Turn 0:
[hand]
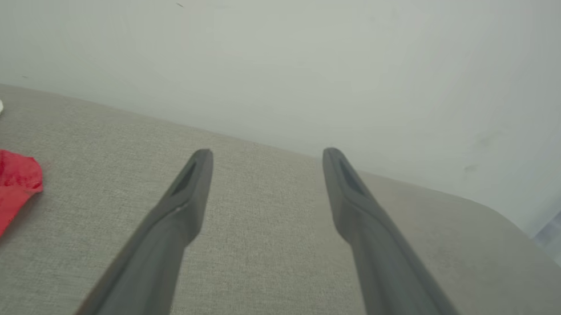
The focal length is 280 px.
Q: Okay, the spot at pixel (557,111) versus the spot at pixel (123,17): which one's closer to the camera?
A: the spot at pixel (123,17)
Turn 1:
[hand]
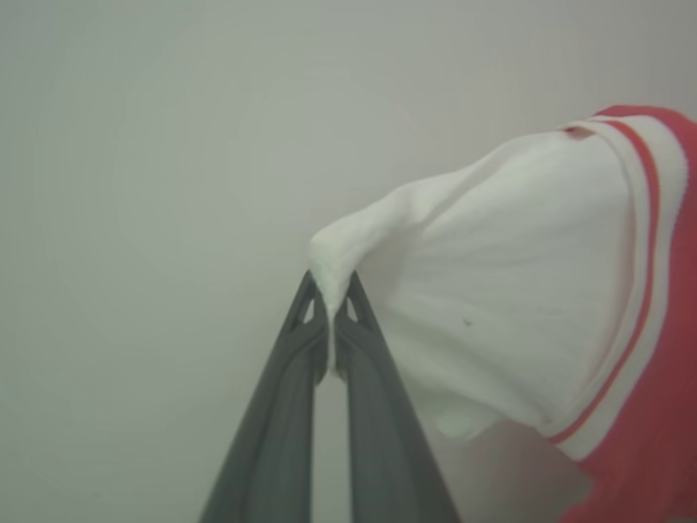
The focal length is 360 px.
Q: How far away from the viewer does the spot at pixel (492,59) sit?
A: 22.0cm
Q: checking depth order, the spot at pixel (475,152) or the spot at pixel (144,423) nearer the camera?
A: the spot at pixel (475,152)
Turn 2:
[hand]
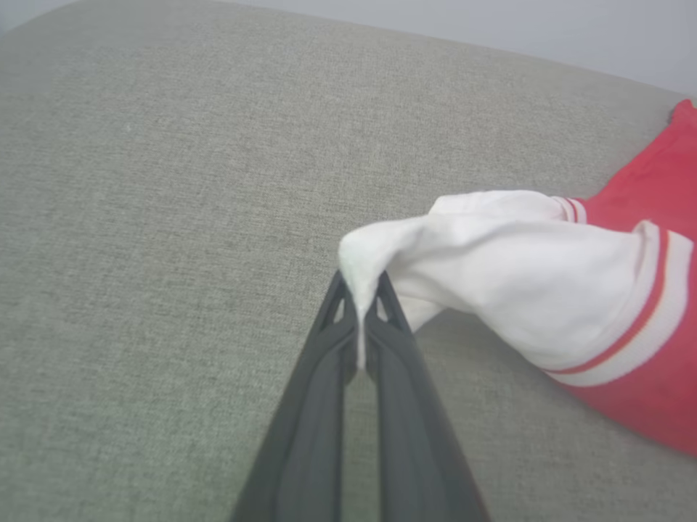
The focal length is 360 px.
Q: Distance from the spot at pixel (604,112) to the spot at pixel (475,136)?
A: 14.5cm
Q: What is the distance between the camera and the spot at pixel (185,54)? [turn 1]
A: 22.0cm
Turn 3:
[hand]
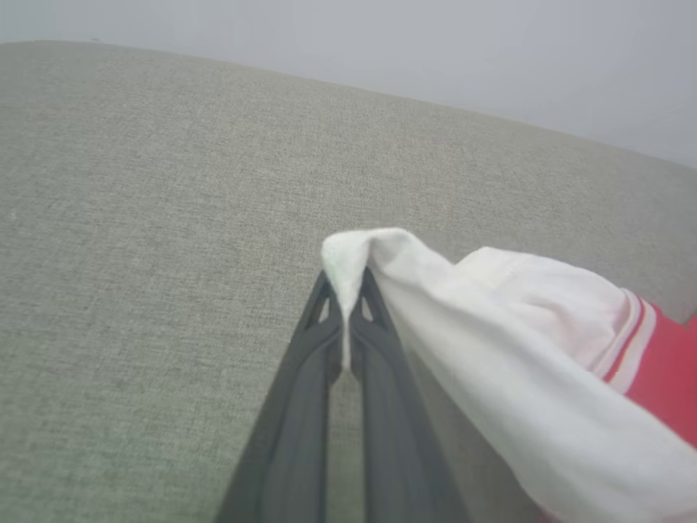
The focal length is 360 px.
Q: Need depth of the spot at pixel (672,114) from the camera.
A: 51.4cm
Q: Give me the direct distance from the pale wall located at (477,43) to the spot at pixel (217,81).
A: 35.5cm
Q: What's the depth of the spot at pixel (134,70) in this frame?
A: 29.0cm
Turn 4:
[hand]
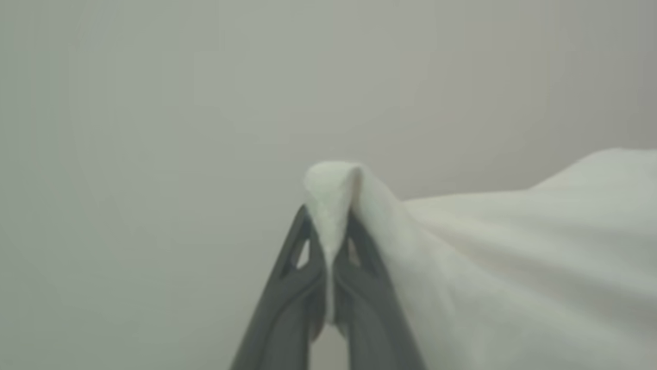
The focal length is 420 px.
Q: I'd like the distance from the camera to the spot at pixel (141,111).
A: 42.7cm
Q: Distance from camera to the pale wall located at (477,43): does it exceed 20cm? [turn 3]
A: yes
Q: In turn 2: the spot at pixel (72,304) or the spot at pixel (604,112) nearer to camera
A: the spot at pixel (72,304)
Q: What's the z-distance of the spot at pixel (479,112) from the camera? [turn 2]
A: 25.0cm
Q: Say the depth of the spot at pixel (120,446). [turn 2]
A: 12.7cm
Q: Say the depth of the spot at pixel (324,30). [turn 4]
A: 46.3cm
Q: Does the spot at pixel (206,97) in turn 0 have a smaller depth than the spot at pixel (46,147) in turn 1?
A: no
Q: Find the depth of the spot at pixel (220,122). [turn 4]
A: 44.4cm
